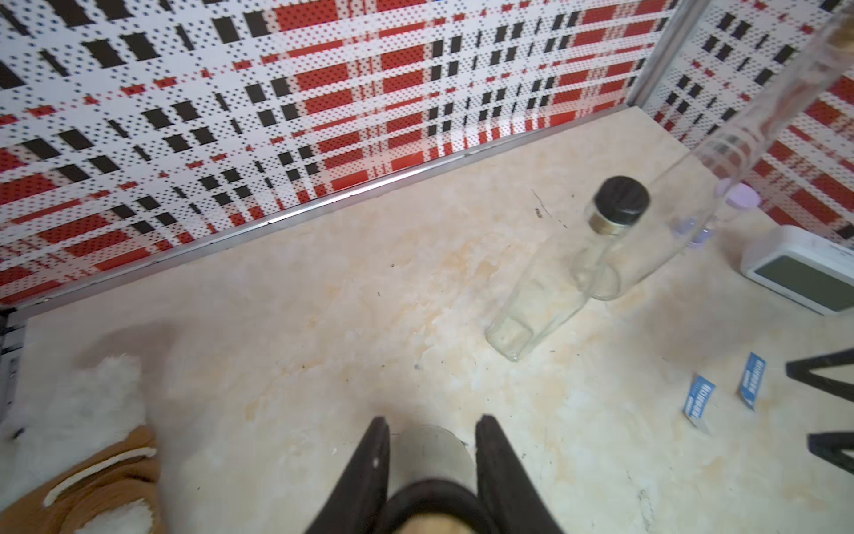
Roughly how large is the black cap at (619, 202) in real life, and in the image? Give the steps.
True size ~ 2.8 cm
Opposite edges: (609, 220), (634, 179)
Size in pixels = sqrt((634 - 609)**2 + (220 - 179)**2) = 48 px
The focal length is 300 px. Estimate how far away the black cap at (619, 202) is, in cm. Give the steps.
Depth = focal length * true size / size in pixels = 300 * 2.8 / 48 = 17.5 cm
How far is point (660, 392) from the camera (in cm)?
38.3
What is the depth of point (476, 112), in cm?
57.3
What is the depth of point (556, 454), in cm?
34.6
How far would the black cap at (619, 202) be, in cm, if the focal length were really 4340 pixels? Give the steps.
Depth = focal length * true size / size in pixels = 4340 * 2.8 / 48 = 253.2 cm
